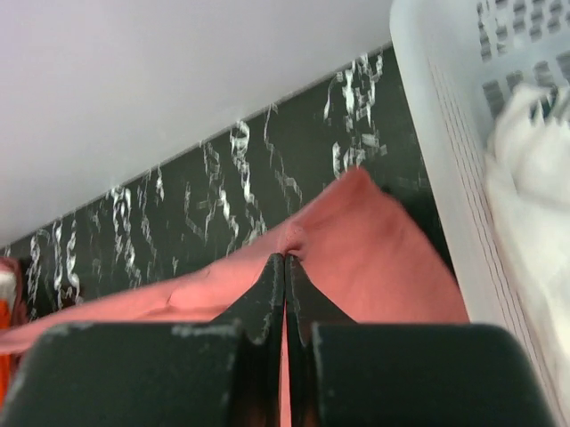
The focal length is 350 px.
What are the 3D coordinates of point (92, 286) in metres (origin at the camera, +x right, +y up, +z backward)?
(-0.283, -0.099, -0.499)

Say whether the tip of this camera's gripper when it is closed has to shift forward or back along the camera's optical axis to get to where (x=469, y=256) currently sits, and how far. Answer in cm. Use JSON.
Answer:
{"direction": "forward", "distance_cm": 2.6}

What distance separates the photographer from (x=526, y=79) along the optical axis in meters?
0.25

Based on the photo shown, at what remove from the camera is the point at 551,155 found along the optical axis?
8.55 inches

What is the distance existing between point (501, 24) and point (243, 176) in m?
0.26

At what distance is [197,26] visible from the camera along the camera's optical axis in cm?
24.1

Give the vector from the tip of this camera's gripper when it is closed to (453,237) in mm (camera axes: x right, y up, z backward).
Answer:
(86, 9, -28)

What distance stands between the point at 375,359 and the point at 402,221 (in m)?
0.26

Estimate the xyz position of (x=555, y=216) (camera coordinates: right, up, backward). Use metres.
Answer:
(0.156, 0.000, -0.201)

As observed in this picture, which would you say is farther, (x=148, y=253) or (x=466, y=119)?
(x=148, y=253)

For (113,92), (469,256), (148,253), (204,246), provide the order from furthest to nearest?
(148,253) > (204,246) > (113,92) > (469,256)

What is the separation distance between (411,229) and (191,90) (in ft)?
0.74

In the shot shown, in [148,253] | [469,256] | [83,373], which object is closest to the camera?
[83,373]

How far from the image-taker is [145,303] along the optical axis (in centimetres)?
39.9

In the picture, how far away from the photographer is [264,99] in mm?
356

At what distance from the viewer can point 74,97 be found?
283 millimetres

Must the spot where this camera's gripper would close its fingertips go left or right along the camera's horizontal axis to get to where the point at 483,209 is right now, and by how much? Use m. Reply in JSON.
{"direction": "right", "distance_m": 0.113}

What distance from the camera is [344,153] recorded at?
323 mm

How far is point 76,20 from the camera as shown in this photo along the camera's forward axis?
214mm

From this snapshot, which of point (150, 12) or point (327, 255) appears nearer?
point (150, 12)

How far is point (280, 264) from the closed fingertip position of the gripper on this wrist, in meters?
0.02

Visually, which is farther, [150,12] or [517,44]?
[517,44]

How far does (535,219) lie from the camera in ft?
0.66

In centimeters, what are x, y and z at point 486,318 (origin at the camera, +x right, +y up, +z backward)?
(9.7, -4.9, -16.9)

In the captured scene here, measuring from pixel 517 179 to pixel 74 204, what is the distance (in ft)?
1.81

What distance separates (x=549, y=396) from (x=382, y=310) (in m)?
0.11

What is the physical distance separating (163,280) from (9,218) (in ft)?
0.92
